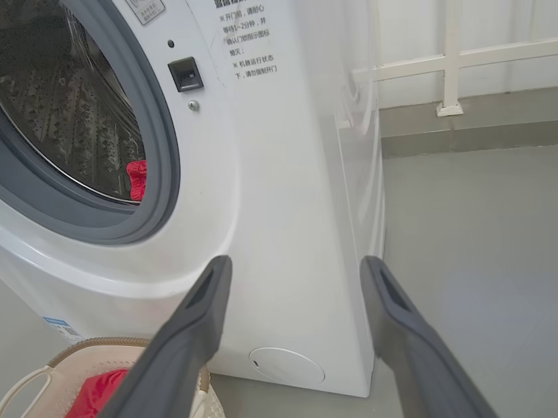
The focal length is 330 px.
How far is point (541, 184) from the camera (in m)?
0.716
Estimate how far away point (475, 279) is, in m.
0.577
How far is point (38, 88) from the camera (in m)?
0.536
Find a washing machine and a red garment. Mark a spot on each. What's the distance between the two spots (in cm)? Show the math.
Washing machine: pixel (149, 138), depth ≈ 27.8 cm
Red garment: pixel (137, 169), depth ≈ 42.3 cm
Difference across the image ≈ 7.7 cm
Depth difference = 42.3 - 27.8 = 14.5 cm
Total distance = √(difference across the image² + depth difference²) = √(7.7² + 14.5²) = 16.4 cm
